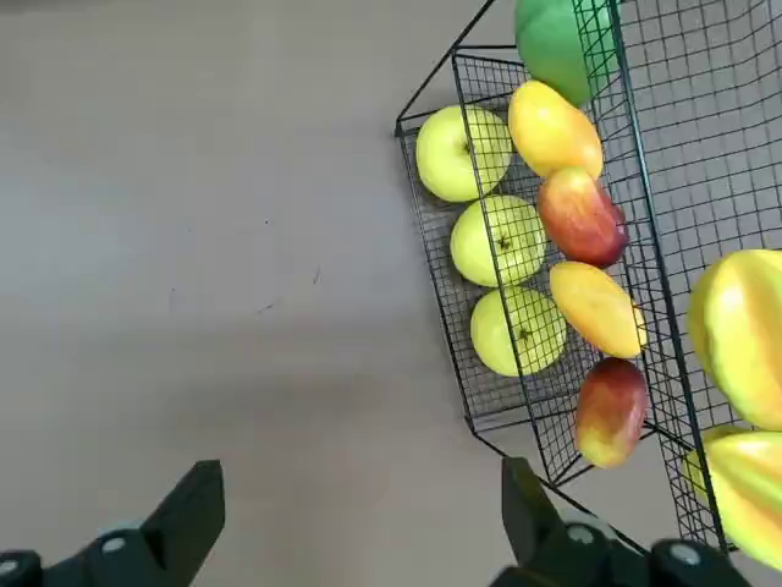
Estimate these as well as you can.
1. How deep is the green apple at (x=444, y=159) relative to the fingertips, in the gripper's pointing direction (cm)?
39.9 cm
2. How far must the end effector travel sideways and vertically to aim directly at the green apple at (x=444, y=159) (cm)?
6.5 cm to the right; 16.3 cm up
